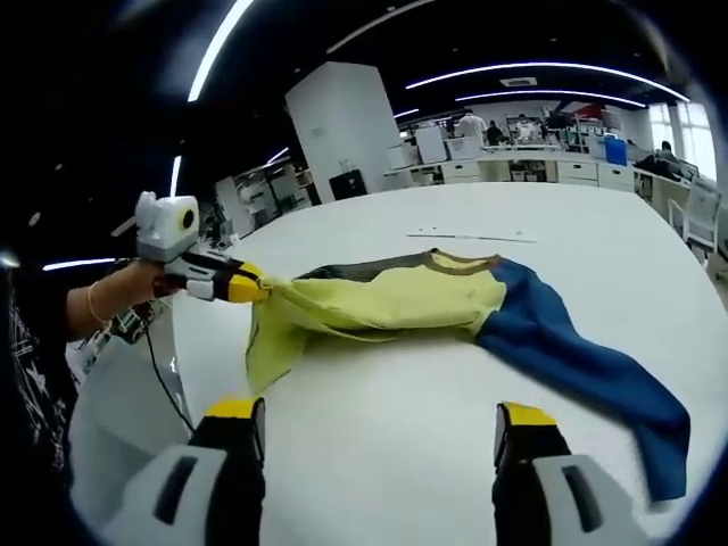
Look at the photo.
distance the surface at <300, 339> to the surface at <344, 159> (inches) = 113.4
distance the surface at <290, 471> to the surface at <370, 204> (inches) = 42.6
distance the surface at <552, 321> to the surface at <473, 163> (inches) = 86.2
